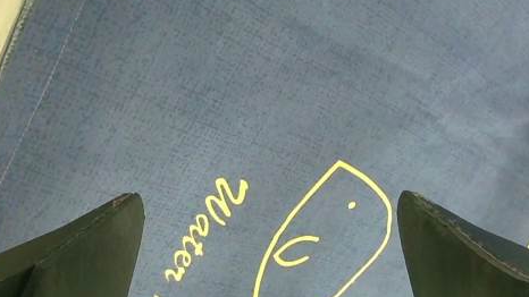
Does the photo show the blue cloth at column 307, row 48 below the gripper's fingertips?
Nope
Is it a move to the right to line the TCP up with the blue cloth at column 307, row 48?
Yep
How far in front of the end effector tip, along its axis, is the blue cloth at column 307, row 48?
About 0.154 m
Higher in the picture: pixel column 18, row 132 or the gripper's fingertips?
Pixel column 18, row 132
